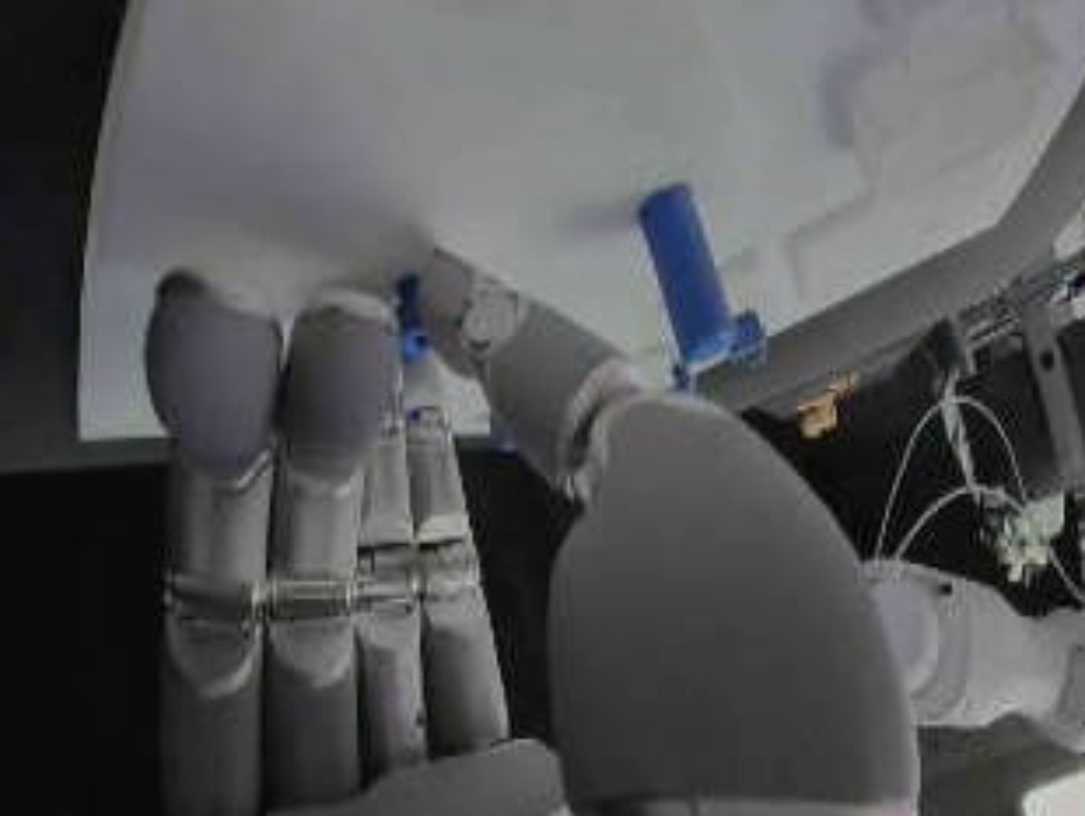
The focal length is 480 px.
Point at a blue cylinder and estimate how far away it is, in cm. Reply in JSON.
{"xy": [694, 302], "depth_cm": 10.9}
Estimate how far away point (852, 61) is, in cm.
8.6
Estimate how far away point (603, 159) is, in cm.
11.2
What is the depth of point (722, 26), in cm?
7.8
